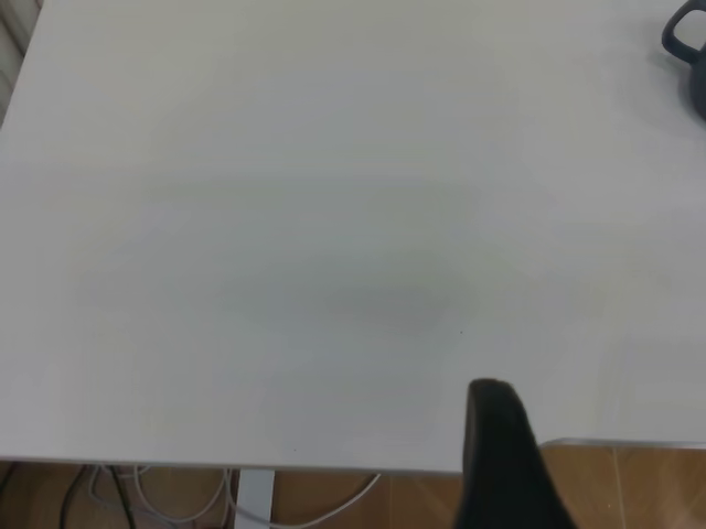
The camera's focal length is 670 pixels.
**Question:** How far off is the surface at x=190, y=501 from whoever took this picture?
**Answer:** 1.61 m

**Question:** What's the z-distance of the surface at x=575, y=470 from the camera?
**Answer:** 1.55 m

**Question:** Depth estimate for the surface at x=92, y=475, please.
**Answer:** 1.66 m

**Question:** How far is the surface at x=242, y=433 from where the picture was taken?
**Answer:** 0.48 m

